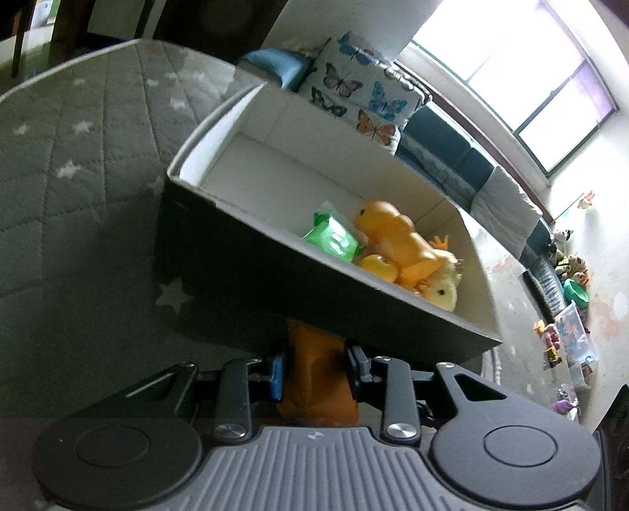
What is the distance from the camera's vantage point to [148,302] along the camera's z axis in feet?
0.509

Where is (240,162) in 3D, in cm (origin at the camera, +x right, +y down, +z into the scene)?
(-7.3, -10.8, 25.6)

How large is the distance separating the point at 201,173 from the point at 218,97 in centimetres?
21.4

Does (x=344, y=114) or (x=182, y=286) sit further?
(x=344, y=114)

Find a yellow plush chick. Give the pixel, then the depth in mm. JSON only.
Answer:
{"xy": [442, 291], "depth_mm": 245}

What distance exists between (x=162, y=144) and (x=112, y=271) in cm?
14.6

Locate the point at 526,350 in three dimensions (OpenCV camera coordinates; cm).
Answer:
(36.5, 12.9, 40.1)

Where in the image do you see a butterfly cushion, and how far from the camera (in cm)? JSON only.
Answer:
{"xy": [362, 94], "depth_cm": 127.8}

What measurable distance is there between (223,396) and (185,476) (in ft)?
0.111

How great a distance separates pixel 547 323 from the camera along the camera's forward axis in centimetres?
55.9

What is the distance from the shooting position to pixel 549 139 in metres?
1.994

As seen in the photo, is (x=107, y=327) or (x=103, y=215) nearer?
(x=107, y=327)

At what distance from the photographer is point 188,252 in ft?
0.507

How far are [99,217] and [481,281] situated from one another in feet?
1.121

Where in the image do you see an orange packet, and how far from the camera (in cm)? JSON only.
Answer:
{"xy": [316, 377], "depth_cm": 14.2}

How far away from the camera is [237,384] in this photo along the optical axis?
0.275 feet

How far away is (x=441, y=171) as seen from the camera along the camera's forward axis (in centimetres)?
170.2

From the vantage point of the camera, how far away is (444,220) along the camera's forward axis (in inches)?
13.51

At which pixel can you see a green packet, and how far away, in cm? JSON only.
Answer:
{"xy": [334, 238], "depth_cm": 22.0}

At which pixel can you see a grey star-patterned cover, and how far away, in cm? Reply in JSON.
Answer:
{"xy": [79, 177], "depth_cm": 16.4}

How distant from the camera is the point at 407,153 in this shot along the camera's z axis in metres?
1.653
